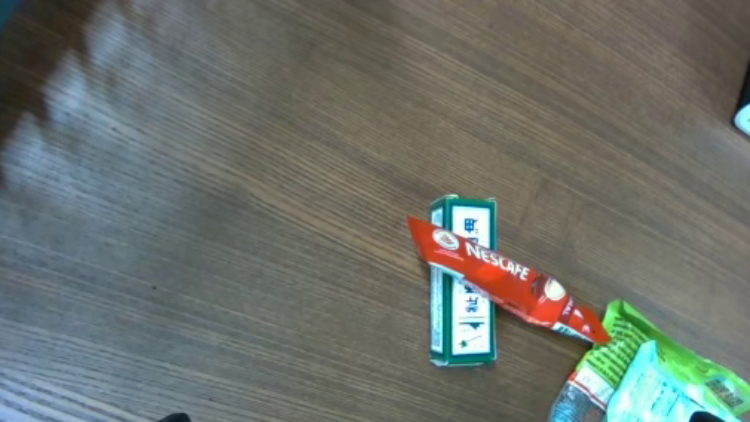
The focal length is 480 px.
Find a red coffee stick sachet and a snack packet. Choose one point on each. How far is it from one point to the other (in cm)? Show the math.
Red coffee stick sachet: at (522, 289), depth ≈ 28.3 cm
Snack packet: at (657, 400), depth ≈ 30.9 cm
Gap in the image plane ≈ 11.7 cm
Depth gap = 30.9 - 28.3 = 2.6 cm
Total distance = √(gap in the image plane² + depth gap²) = √(11.7² + 2.6²) = 12.0 cm
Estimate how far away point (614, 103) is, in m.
0.348
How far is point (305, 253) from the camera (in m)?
0.273
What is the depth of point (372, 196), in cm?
28.7
